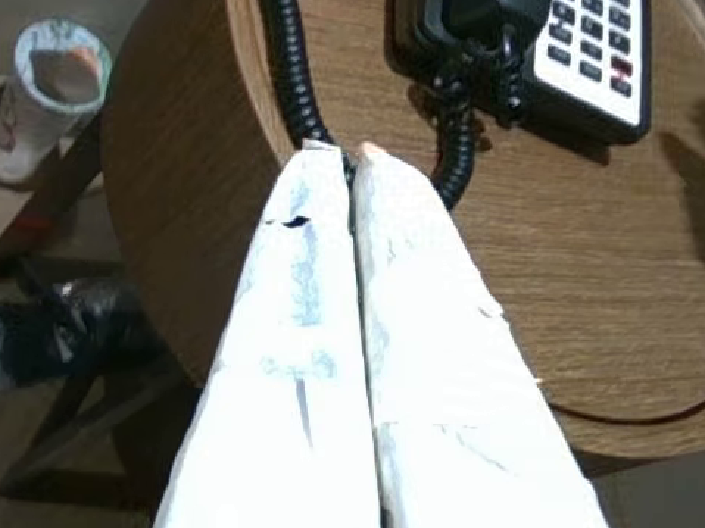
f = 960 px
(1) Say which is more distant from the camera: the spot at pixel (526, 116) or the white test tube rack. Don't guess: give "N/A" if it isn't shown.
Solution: N/A
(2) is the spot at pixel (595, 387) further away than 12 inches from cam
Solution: Yes.
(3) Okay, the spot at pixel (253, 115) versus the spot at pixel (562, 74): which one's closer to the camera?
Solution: spot at pixel (253, 115)
